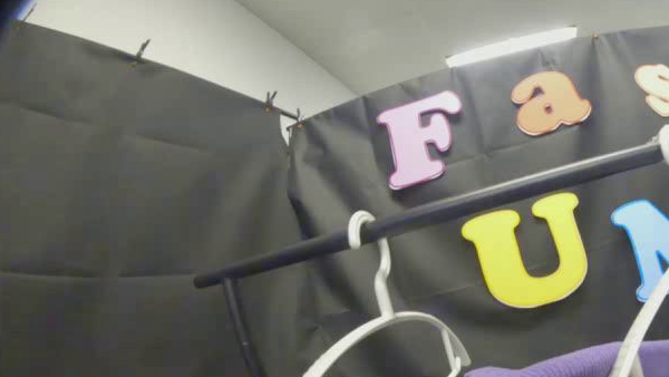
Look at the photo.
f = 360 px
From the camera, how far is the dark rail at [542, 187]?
About 23.1 centimetres.

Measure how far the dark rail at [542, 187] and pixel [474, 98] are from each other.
About 91.4 centimetres.

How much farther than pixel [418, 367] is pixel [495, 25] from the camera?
About 140.8 centimetres.

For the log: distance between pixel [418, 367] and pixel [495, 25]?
About 258.4 centimetres.

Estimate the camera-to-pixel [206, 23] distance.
About 171.9 centimetres.

